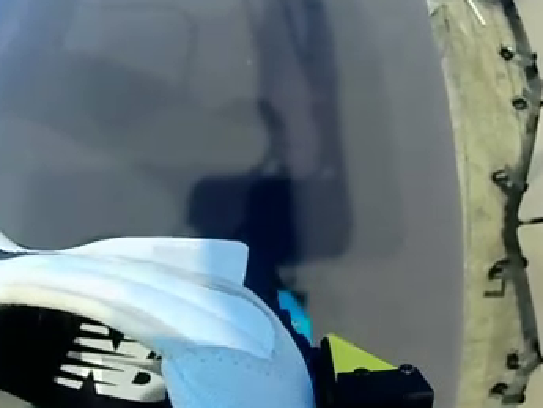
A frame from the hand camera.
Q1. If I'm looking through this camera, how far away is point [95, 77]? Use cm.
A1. 40.1

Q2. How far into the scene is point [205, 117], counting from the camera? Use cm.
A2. 39.9

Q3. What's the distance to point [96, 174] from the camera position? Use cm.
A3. 38.2

